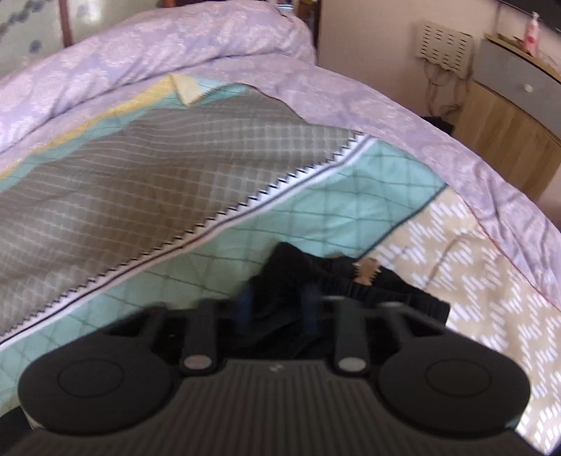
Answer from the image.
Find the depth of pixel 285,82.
39.1 cm, roughly.
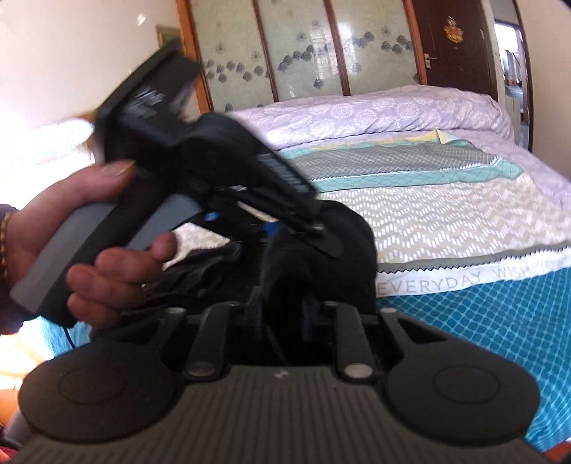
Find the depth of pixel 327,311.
9.2 cm, roughly.
